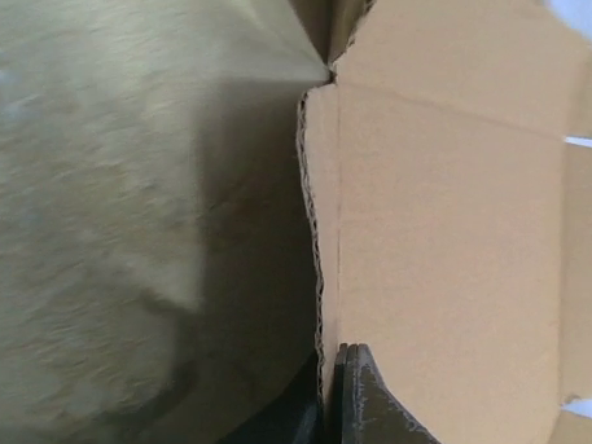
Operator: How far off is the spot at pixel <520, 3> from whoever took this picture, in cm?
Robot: The z-distance from the camera to the spot at pixel <520, 3> is 25.8 cm.
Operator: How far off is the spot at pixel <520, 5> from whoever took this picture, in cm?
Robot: The z-distance from the camera to the spot at pixel <520, 5> is 25.9 cm.
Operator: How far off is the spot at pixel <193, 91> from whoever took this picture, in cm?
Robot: The z-distance from the camera to the spot at pixel <193, 91> is 11.6 cm.
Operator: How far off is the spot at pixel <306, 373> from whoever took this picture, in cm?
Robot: The z-distance from the camera to the spot at pixel <306, 373> is 12.3 cm.
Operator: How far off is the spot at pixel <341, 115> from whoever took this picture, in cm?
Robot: The z-distance from the camera to the spot at pixel <341, 115> is 15.9 cm.
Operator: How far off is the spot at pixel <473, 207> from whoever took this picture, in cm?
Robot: The z-distance from the camera to the spot at pixel <473, 207> is 24.6 cm.
